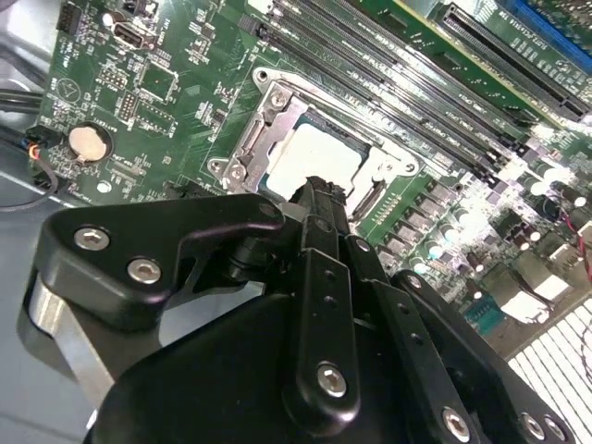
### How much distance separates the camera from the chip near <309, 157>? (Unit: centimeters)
about 19.6 centimeters

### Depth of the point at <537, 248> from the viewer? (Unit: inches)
about 8.8 inches

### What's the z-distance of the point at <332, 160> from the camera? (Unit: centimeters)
about 19.6 centimeters

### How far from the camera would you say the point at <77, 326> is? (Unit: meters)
about 0.064 meters

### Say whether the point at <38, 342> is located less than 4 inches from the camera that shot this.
yes

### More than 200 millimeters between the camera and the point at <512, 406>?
no

